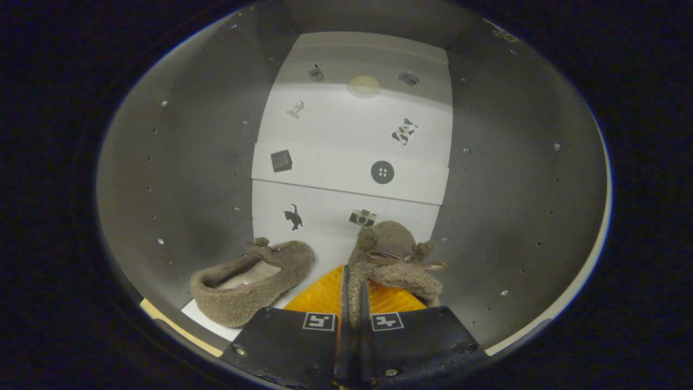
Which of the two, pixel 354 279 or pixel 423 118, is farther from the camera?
pixel 423 118

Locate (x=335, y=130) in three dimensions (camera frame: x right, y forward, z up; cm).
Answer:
(-2.7, 26.8, 13.5)

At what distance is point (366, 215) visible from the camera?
0.975 feet

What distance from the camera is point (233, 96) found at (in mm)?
163

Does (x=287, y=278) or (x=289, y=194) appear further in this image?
(x=289, y=194)

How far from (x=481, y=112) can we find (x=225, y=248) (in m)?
0.455

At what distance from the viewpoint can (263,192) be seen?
0.965 feet

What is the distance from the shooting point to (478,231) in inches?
6.87

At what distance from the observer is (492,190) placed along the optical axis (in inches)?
6.22

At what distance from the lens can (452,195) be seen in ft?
0.833

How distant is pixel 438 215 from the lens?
289mm

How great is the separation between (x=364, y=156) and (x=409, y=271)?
215 mm

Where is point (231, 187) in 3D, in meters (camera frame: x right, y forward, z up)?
(-0.190, 0.233, 0.027)

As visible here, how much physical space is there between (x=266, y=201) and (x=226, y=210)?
84 mm

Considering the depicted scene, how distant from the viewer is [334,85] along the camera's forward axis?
0.820 feet

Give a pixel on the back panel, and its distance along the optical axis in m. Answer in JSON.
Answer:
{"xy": [351, 130], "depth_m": 0.268}

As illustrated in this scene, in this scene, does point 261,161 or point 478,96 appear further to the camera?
point 261,161

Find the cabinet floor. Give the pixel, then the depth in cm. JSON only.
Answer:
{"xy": [330, 225], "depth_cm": 30.3}

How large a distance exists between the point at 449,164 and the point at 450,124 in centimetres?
8.9
